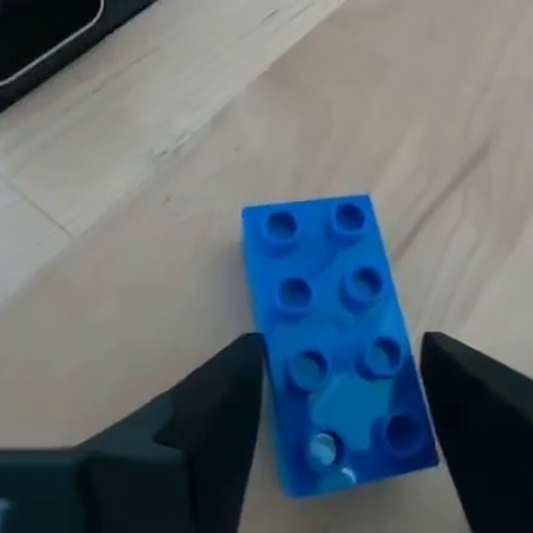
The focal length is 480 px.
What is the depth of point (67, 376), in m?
0.112
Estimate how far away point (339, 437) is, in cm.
9.5
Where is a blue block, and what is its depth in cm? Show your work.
Position in the image: (354, 428)
Edge pixels: (299, 201), (362, 482)
Size in pixels = sqrt((362 - 299)^2 + (482 - 201)^2) = 288 px
Actual size: about 6.1 cm
Depth = focal length * actual size / size in pixels = 480 * 6.1 / 288 = 10.2 cm
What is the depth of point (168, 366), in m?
0.115
